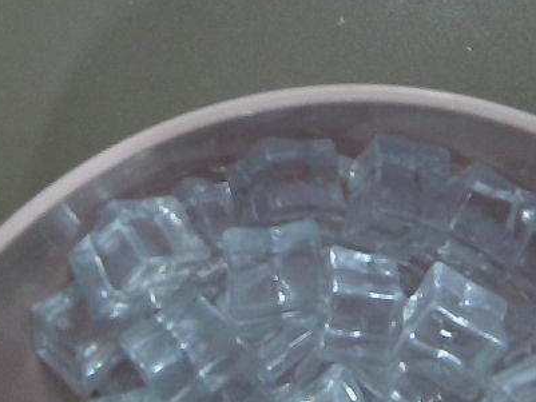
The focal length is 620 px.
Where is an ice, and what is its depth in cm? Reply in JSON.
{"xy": [142, 249], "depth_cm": 15.2}
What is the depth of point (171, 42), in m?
0.217
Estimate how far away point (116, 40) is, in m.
0.216
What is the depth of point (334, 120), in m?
0.148
